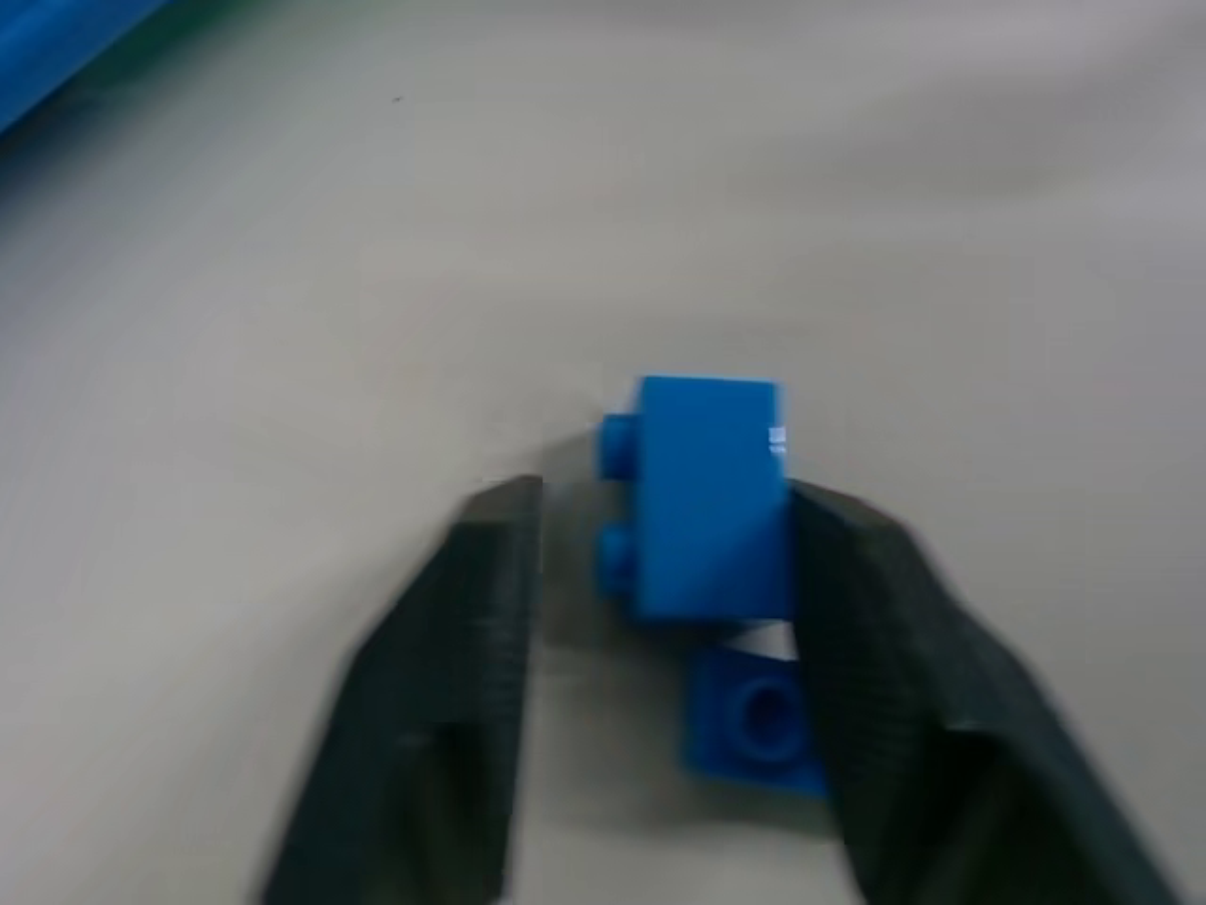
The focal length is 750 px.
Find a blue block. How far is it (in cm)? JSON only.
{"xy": [698, 451], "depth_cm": 9.9}
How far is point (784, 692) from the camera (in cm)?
9.1
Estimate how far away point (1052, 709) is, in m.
0.065
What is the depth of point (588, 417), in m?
0.105
